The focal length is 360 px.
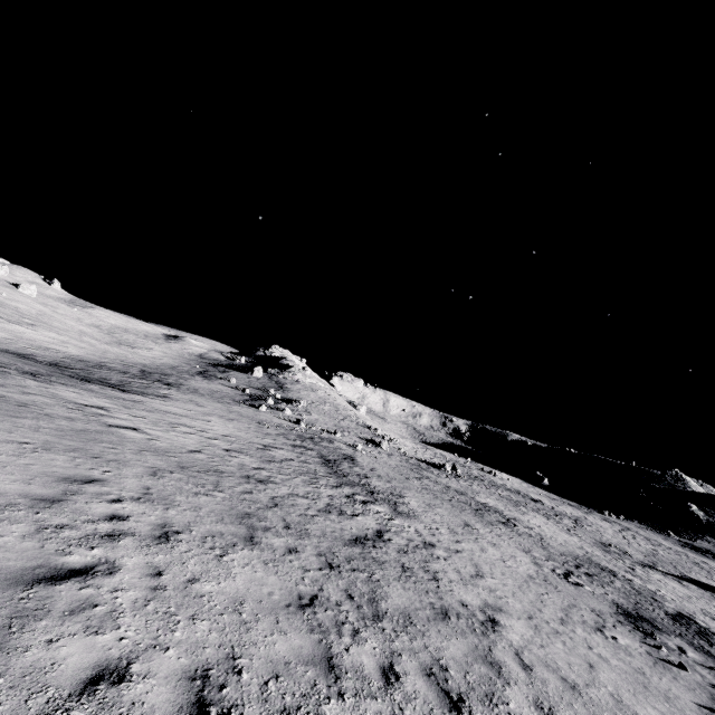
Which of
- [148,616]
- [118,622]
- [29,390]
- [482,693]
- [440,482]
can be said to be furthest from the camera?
[440,482]

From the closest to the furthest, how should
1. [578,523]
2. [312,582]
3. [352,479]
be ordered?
1. [312,582]
2. [352,479]
3. [578,523]

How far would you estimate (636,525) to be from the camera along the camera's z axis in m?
73.0

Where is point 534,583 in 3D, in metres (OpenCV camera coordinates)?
(7.49, 9.57, 15.12)

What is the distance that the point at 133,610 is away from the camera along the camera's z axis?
4828 mm

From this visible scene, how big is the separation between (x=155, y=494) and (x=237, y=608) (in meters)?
4.71

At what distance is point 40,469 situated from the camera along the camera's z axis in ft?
26.0

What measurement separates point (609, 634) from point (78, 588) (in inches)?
623

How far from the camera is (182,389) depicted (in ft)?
154

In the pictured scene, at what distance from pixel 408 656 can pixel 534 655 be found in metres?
4.29

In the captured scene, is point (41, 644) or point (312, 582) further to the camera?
point (312, 582)

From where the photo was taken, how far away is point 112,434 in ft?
43.7

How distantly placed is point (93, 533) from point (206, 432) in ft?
52.2

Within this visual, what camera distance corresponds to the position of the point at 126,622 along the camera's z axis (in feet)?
15.0

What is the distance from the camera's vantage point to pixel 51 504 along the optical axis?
21.9ft

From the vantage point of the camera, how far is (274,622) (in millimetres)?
5848

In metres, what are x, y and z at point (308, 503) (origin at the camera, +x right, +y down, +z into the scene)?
(-1.97, 5.90, 14.46)

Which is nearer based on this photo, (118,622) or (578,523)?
(118,622)

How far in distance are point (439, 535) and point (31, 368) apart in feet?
84.5

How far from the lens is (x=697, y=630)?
1669 centimetres

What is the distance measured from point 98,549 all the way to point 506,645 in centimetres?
910

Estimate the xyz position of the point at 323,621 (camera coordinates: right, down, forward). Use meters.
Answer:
(-0.62, 4.80, 6.50)

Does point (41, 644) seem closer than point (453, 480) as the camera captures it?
Yes
